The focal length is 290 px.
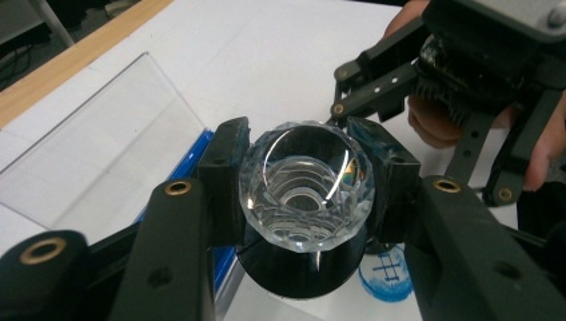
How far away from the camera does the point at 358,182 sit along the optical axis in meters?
0.090

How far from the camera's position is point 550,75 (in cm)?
13.0

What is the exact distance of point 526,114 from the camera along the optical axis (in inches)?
5.36

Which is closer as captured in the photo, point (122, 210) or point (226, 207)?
point (226, 207)

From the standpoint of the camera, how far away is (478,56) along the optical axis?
123 millimetres

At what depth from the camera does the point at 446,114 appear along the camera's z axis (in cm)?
18.1

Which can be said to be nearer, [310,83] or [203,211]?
[203,211]

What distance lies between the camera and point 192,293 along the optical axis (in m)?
0.048

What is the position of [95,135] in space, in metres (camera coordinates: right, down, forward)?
(-0.132, -0.017, 0.203)

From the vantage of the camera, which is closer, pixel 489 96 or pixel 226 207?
pixel 226 207

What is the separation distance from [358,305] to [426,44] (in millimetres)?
165

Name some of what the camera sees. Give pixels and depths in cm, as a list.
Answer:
- crystal-topped stamp (307, 182): 9.4 cm

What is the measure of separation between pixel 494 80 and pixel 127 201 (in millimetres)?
272

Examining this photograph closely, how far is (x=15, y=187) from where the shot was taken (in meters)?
0.165

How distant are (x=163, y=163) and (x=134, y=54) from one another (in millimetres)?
207

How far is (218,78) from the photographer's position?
1.150 feet

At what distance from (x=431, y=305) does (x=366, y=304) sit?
144 mm

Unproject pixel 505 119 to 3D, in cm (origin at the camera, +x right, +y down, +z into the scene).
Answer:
(11.9, -2.2, 15.2)
